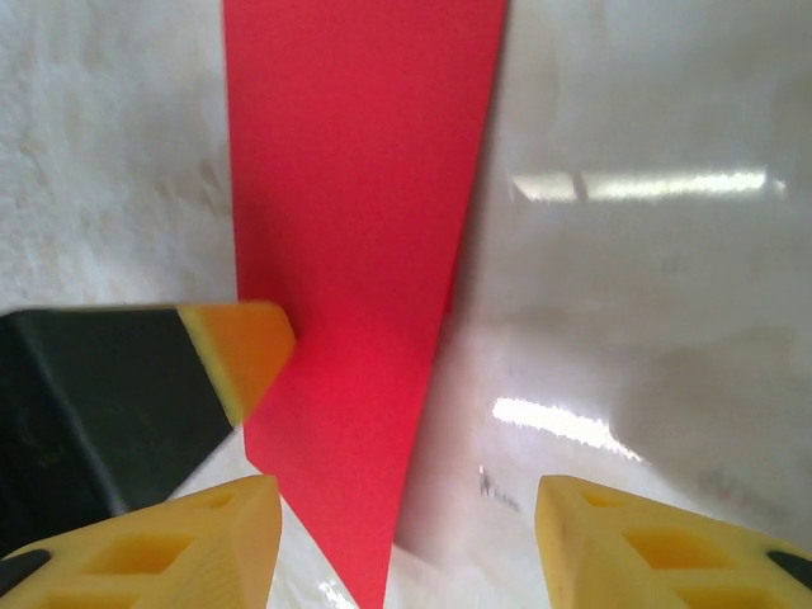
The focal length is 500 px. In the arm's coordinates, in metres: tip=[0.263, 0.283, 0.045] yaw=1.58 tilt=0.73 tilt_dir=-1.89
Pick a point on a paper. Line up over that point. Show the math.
Paper: at (362, 254)
Spot straight below the gripper: (501, 432)
Error right in the picture ≈ -0.043 m
Error up in the picture ≈ 0.039 m
Picture right, in the arm's axes = (cos(yaw), sin(yaw)) = (cos(1.58), sin(1.58)) = (-0.009, 1.000)
Picture up, in the arm's axes = (-sin(yaw), cos(yaw)) = (-1.000, -0.009)
Move = error right × picture right + error up × picture up = -0.043 × (-0.009, 1.000) + 0.039 × (-1.000, -0.009) = (-0.039, -0.043) m
Target = tip + move = (0.263, 0.283) + (-0.039, -0.043) = (0.224, 0.240) m
Distance to move = √((-0.039)² + (-0.043)²) = 0.058 m
Lined up already (within 0.02 m)? 0.058 ≥ 0.02, so no
